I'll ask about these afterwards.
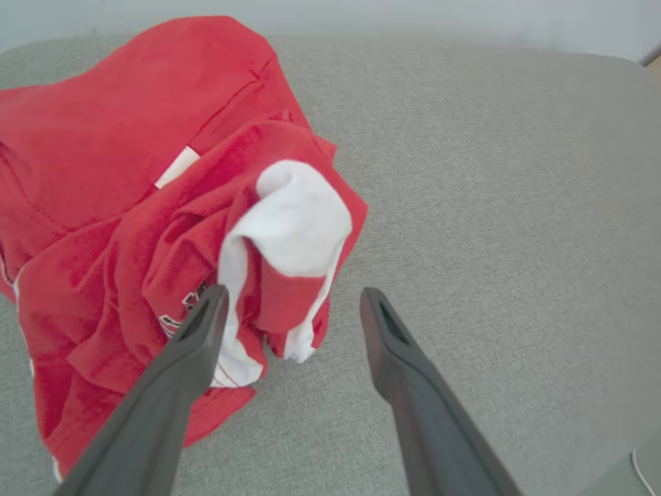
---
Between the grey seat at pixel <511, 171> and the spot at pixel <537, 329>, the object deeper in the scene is the grey seat at pixel <511, 171>.
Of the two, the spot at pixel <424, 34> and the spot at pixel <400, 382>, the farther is the spot at pixel <424, 34>.
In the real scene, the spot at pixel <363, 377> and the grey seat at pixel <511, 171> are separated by 263 millimeters, point to point.
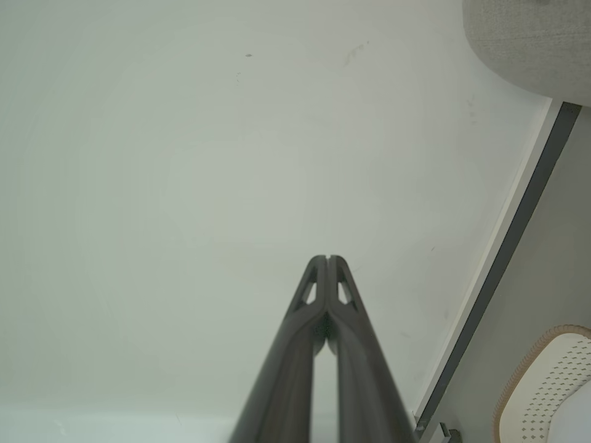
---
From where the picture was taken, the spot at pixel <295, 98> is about 523 millimeters away.
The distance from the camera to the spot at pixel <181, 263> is 687 millimeters.
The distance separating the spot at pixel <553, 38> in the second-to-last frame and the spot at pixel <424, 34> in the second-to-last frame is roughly 239 millimeters.
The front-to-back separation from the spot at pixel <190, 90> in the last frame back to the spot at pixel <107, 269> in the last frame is 168 millimeters.
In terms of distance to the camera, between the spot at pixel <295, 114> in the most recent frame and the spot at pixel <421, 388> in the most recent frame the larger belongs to the spot at pixel <421, 388> in the most recent frame.
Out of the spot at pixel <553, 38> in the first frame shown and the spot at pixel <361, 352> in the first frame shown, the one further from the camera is the spot at pixel <553, 38> in the first frame shown.
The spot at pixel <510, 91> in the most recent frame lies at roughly 495 millimeters from the camera.
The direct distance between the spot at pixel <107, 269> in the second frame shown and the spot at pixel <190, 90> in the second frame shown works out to 432 millimeters.
